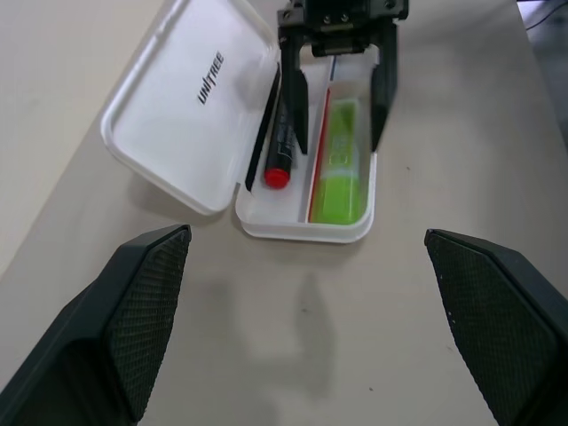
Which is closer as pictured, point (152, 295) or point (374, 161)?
point (152, 295)

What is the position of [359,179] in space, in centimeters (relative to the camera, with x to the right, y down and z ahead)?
(5.1, -2.3, 23.3)

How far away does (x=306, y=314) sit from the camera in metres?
0.20

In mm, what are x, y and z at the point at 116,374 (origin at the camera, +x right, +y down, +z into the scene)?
(-29, 28, 60)

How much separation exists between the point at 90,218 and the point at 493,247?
310mm

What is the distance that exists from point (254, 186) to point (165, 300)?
0.600 ft

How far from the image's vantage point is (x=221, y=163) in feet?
0.84

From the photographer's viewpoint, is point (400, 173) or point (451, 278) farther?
point (400, 173)

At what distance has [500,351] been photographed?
0.07m

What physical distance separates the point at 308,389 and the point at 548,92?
26.8 centimetres

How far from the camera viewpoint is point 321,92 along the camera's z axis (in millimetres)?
294

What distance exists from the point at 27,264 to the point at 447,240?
0.33 m

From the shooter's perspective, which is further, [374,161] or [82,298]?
[374,161]

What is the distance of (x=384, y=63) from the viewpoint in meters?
0.21

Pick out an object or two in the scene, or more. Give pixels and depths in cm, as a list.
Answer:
- open case [307,227]: 21.9 cm

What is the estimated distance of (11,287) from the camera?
0.28 m

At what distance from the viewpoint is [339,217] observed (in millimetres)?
222

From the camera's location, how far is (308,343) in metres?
0.20
